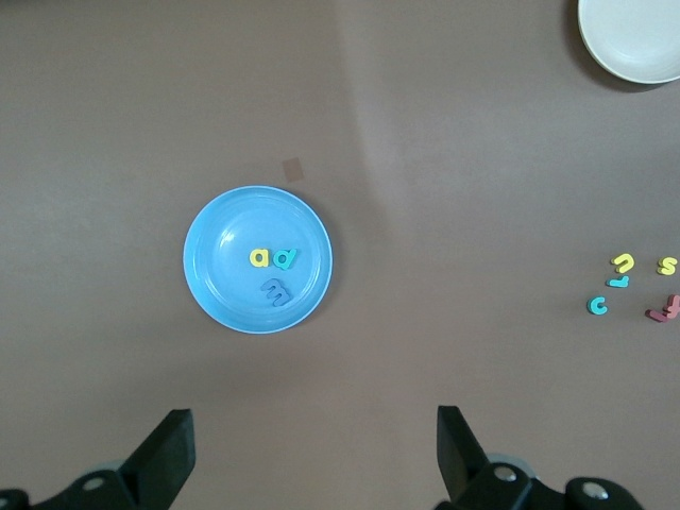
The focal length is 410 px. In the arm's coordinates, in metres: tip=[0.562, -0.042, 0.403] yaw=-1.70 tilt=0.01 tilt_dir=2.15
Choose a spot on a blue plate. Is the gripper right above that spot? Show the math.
Blue plate: pixel (260, 291)
Spot straight below the gripper: (339, 276)
Gap right in the image ~ -0.110 m
Gap up in the image ~ -0.018 m
Image right, in the arm's axes = (cos(yaw), sin(yaw)) = (cos(-1.70), sin(-1.70)) = (-0.129, -0.992)
Image up, in the arm's axes = (-sin(yaw), cos(yaw)) = (0.992, -0.129)
Move = gap right * image right + gap up * image up = -0.110 * (-0.129, -0.992) + (-0.018) * (0.992, -0.129) = (-0.004, 0.111) m
New position = tip + move = (0.562, -0.042) + (-0.004, 0.111) = (0.558, 0.069) m
Length of the move = sqrt((-0.004)**2 + 0.111**2) = 0.111 m
Lined up (within 0.02 m)? 0.111 >= 0.02, so no
